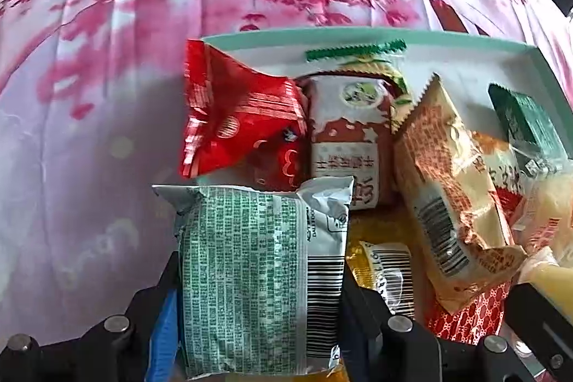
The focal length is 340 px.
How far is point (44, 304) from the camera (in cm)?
15.5
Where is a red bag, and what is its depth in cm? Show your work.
Location: (244, 113)
Edge pixels: (188, 111), (306, 119)
Span in the image = sqrt((306 - 188)^2 + (119 - 111)^2) = 118 px
Actual span ≈ 5.2 cm
Distance = focal length * actual span / span in the image = 340 * 5.2 / 118 = 15.0 cm
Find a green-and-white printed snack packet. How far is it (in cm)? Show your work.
Location: (260, 256)
Edge pixels: (182, 282), (342, 274)
Span in the image = sqrt((342 - 182)^2 + (282 - 274)^2) = 160 px
Actual span ≈ 4.8 cm
Distance = focal length * actual span / span in the image = 340 * 4.8 / 160 = 10.2 cm
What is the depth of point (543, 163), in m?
0.149
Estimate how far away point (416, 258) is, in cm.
13.8
